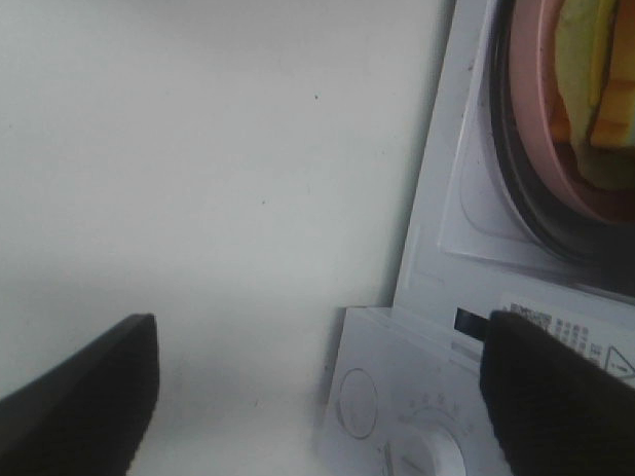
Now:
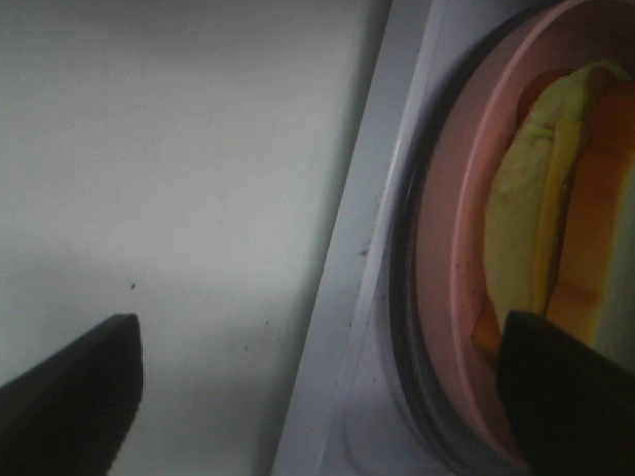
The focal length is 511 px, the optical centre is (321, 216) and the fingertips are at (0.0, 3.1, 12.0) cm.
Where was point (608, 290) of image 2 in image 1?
out of view
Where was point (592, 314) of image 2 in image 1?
[632, 95]
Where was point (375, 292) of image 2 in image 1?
[478, 99]
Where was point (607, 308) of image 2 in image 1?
out of view
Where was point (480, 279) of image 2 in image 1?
[553, 86]
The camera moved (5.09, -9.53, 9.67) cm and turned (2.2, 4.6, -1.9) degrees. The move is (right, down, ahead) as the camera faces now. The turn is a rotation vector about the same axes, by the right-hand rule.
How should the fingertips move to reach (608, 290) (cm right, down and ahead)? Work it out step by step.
Match in image 1: out of view, so can't triangulate
Depth ≈ 20.9 cm
Right of the camera = (x - centre x) × depth / focal length = (608 - 321) × 20.9 / 511 = 11.7 cm
Down from the camera = (y - centre y) × depth / focal length = (290 - 216) × 20.9 / 511 = 3.0 cm
From the fingertips = (right, down, depth) - fingertips = (11.7, 3.0, 20.9) - (0.0, 3.1, 12.0) = (11.7, -0.1, 8.9) cm
Would the fingertips close on that exact spot? no
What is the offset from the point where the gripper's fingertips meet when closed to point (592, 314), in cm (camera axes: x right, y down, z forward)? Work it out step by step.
Match in image 1: (632, 95)
Lens distortion: small
With the camera's turn undone = (632, 95) rotated by (-2.2, -4.6, 1.9) degrees = (579, 130)
Shift in y = 130 - 314 = -184 px
Pixels from centre = 130 - 216 = -86 px
Depth = (focal length × move down - pixels from centre × move ahead) / shift = (511 × (-9.53) - (-86) × 9.67) / (-184) = (-4869.83 - (-831.62)) / (-184) = -4038.21 / (-184) = 21.9 cm
Right of the camera ≈ 11.4 cm
Down from the camera ≈ 4.1 cm
From the fingertips = (right, down, depth) - fingertips = (11.4, 4.1, 21.9) - (0.0, 3.1, 12.0) = (11.4, 1.0, 9.9) cm
Would the fingertips close on that exact spot? no
